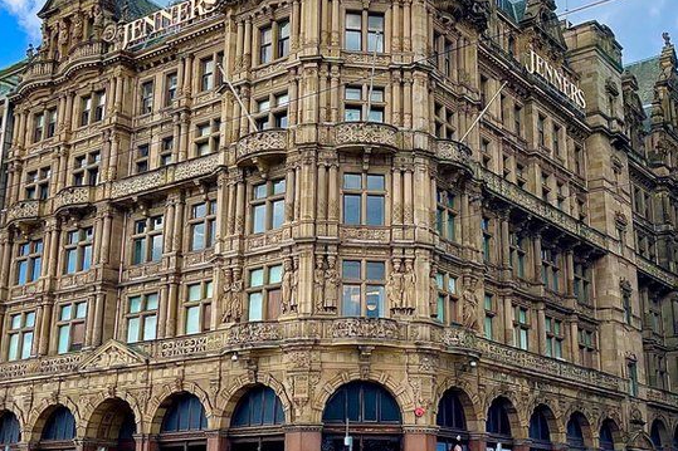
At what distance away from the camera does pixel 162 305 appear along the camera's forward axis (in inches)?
1833

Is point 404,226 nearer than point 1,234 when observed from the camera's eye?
Yes

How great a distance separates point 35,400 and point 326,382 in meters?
17.6

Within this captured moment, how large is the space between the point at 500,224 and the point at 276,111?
13.0 metres

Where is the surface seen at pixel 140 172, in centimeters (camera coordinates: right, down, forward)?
(-1021, -274, 5072)

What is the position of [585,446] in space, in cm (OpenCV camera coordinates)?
(1314, 1178, 5182)

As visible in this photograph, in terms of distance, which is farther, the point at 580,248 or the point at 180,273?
the point at 580,248

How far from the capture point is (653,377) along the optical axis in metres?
63.4

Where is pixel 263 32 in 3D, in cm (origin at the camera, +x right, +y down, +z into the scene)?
(-366, -942, 4721)

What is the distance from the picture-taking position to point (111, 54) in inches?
2106

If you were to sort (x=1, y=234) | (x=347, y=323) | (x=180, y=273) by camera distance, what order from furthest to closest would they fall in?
(x=1, y=234)
(x=180, y=273)
(x=347, y=323)

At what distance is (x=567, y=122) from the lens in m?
58.7

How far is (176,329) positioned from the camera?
45992mm

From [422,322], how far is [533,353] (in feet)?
34.3

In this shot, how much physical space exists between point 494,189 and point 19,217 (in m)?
25.8

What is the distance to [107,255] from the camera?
49.7 m

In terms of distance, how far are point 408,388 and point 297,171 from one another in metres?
10.4

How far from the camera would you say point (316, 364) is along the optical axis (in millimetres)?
39128

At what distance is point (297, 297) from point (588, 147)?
93.0 feet

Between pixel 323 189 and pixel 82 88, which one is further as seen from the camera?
pixel 82 88

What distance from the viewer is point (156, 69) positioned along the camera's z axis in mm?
52678

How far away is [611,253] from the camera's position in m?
58.6

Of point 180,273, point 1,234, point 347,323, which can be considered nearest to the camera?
point 347,323
